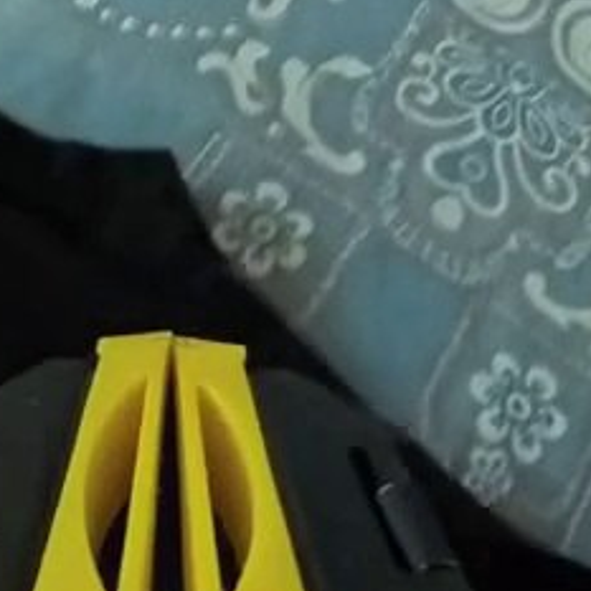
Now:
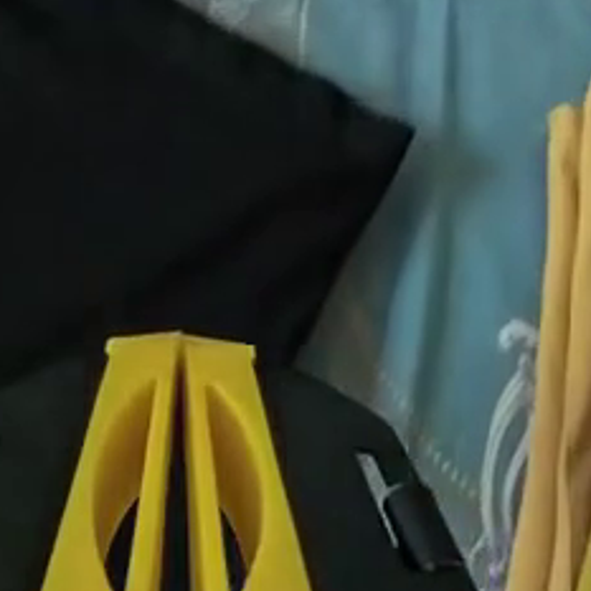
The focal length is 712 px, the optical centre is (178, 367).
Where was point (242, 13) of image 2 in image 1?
[506, 483]
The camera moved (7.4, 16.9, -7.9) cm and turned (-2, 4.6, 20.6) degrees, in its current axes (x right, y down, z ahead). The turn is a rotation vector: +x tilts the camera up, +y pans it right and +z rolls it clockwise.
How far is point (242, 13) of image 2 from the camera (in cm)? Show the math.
In image 1: (506, 483)
Lens distortion: too large to triangulate
Depth ≈ 33.3 cm
